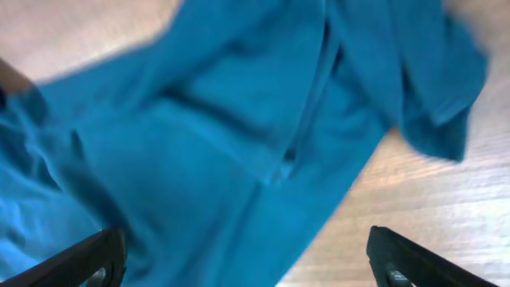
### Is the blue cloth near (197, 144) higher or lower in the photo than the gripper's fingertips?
higher

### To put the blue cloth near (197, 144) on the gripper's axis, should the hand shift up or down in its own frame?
down

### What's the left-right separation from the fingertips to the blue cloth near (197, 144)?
2.2 in left

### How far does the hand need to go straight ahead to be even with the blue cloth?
around 6.3 in

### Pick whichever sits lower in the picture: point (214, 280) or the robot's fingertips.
point (214, 280)

